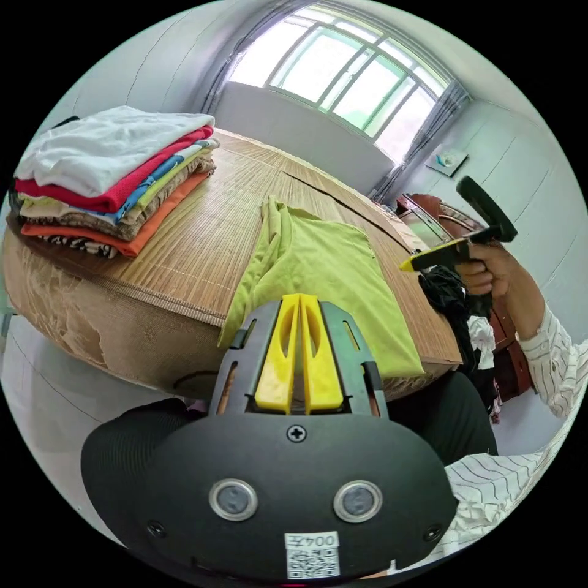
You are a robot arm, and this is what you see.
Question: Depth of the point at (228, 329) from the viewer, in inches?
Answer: 8.1 inches

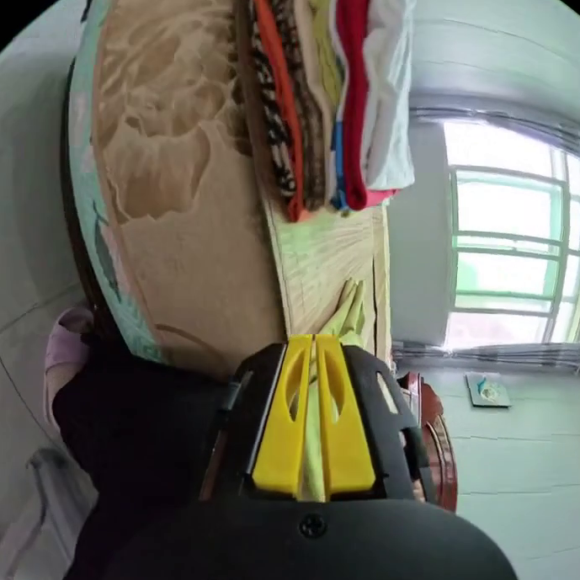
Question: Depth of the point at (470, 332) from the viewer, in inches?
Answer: 106.2 inches

